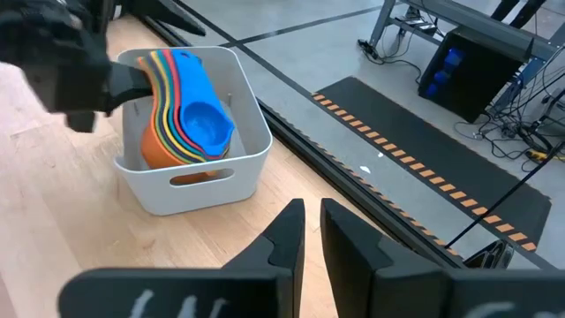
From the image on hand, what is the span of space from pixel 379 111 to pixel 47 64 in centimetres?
189.4

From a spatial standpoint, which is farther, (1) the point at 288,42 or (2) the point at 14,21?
(1) the point at 288,42

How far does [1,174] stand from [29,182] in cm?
3.0

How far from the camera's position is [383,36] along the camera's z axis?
253.6 centimetres

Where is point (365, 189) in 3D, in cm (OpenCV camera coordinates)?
(9.5, 3.3, 32.9)

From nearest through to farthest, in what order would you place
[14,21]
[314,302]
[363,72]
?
[14,21]
[314,302]
[363,72]

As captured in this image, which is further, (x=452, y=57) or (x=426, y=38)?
(x=426, y=38)

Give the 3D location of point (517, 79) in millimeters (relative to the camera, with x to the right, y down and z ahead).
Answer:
(1465, -506, 1769)

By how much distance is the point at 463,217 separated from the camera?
139.1cm

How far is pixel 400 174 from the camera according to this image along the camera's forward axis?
1525 millimetres

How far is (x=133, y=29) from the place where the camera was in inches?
20.50

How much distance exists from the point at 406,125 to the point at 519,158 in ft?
2.369

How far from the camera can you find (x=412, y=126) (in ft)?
5.974

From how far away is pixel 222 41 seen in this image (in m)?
2.216

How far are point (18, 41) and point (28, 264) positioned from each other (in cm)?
18.1

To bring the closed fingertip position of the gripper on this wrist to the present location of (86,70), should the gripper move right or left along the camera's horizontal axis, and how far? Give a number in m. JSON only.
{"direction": "left", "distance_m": 0.142}

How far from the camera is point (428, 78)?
6.609 ft

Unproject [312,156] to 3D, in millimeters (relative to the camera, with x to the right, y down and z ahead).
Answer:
(36, -5, 353)

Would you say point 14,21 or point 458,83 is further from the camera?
point 458,83

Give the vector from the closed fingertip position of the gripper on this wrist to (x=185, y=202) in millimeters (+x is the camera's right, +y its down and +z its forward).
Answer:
(-106, 23, 173)

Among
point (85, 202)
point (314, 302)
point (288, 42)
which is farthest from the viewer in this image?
point (288, 42)

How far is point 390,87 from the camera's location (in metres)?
2.108

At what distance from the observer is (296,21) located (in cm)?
262.6

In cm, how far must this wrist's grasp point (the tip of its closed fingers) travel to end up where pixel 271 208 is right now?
21.1

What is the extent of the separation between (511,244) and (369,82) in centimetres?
131.9

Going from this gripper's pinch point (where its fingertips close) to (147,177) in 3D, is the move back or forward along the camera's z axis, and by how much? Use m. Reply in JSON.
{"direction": "forward", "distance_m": 0.129}

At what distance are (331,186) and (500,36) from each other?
2.022 meters
